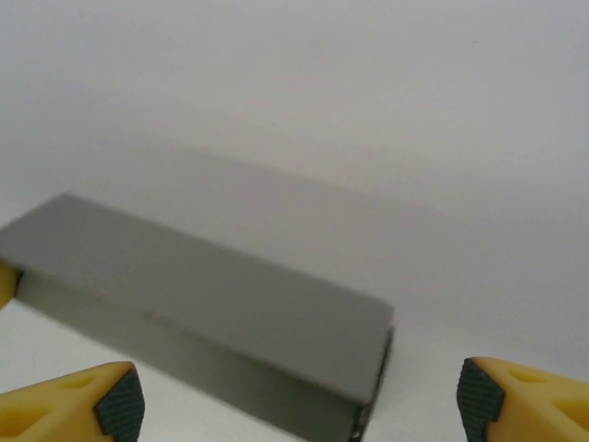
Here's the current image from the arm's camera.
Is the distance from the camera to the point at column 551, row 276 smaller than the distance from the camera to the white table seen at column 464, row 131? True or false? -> true
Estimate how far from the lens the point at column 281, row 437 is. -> 8.6 inches
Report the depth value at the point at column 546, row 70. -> 9.8 inches
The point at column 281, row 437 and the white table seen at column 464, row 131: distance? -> 8.1 inches
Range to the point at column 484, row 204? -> 9.2 inches
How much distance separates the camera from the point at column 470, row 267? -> 8.8 inches
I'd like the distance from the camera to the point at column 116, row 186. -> 11.5 inches
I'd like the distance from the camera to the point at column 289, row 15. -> 12.1 inches
